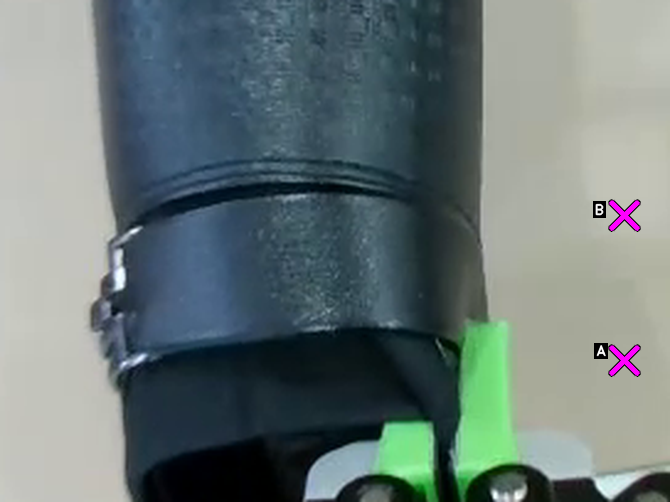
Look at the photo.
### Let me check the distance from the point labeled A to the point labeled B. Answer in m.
0.054 m

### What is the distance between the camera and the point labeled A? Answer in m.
0.319 m

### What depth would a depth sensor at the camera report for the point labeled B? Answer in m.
0.313 m

